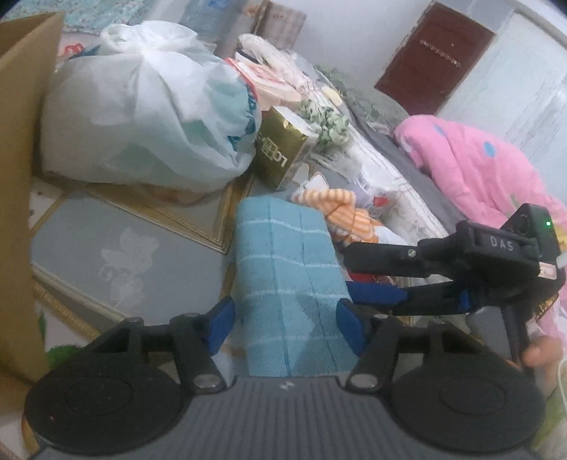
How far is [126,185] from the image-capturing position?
0.187m

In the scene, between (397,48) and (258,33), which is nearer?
(258,33)

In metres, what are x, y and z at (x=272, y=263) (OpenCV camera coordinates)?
(-0.007, 0.021, 0.170)

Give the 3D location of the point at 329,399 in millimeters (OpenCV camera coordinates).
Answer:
(11, 39, 52)

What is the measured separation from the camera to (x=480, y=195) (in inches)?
22.27

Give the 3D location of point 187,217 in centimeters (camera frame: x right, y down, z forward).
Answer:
(-7.5, -1.0, 20.0)

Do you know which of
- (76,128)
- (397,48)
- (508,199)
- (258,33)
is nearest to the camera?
(76,128)

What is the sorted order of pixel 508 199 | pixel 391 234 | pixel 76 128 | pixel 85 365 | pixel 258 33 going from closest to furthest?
pixel 85 365 < pixel 76 128 < pixel 391 234 < pixel 508 199 < pixel 258 33

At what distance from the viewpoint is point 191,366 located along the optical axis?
2.55 inches

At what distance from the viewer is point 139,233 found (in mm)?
170

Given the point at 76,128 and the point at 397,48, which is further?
the point at 397,48

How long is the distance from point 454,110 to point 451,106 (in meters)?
0.050

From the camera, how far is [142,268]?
6.17 inches

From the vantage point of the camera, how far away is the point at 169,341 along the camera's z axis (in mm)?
83

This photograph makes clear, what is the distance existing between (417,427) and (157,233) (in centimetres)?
18.7

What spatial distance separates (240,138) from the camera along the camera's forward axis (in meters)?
0.223

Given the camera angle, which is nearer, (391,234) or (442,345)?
(442,345)

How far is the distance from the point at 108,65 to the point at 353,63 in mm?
2606

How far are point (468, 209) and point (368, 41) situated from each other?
2257 mm

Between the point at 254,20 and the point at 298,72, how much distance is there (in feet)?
4.487

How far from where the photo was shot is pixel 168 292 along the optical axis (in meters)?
0.156

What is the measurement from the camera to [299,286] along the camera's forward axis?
0.162m

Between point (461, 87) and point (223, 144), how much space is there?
278.9 cm
